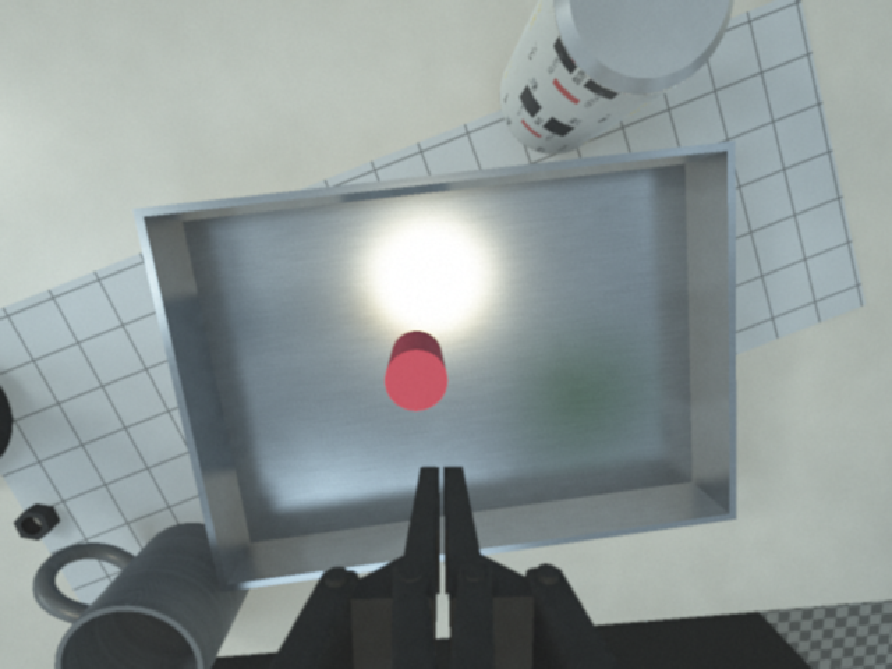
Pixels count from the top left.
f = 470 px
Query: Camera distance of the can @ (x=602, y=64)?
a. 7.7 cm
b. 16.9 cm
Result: b.
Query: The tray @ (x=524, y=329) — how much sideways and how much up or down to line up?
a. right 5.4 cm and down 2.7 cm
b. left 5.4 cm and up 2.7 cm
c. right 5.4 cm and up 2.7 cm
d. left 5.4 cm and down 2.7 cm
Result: c.
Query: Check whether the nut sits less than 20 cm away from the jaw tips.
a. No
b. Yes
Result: a.
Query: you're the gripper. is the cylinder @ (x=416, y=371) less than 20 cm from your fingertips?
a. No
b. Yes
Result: b.
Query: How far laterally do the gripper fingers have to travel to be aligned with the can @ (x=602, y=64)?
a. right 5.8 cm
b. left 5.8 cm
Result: a.
